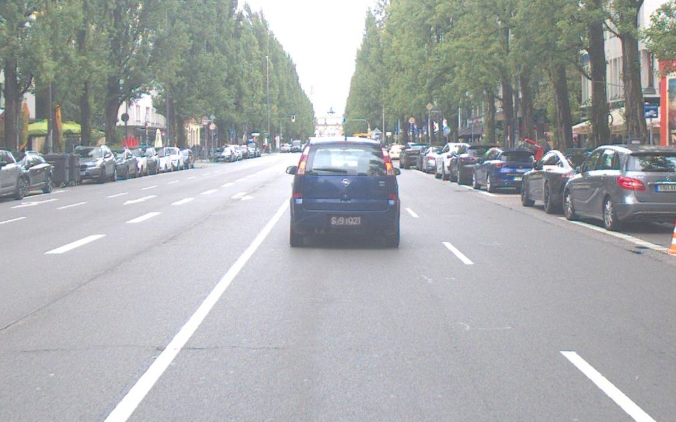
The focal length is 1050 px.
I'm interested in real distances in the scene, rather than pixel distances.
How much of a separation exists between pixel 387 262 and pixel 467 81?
4474cm

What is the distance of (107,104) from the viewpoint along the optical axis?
74.9 meters

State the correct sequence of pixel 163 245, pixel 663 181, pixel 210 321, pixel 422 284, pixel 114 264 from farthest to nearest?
pixel 663 181
pixel 163 245
pixel 114 264
pixel 422 284
pixel 210 321

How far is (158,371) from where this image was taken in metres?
7.12

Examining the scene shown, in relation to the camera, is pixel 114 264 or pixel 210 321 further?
pixel 114 264

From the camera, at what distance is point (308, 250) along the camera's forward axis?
1545 centimetres

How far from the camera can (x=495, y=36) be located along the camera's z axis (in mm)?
56142

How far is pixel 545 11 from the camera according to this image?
120ft

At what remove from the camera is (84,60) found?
2148 inches

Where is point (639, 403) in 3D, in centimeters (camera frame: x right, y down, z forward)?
(182, 110, 639)

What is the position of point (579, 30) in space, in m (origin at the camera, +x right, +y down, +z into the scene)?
(8.14, -5.77, 35.05)

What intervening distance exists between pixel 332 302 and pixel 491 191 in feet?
82.0

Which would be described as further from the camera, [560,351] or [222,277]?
[222,277]

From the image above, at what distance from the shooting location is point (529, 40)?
41364mm

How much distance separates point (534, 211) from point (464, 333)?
1675 centimetres

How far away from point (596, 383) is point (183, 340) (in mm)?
3200

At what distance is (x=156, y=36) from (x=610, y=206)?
60.6 metres

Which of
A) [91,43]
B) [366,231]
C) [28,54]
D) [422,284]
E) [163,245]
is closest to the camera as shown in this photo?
[422,284]

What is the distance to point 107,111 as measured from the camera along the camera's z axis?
7499 centimetres

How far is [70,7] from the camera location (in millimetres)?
60550

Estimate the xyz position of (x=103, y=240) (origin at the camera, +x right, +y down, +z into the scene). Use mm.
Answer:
(-3803, 450, 17199)

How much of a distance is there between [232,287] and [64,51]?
4562 cm

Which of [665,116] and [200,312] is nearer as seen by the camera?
[200,312]
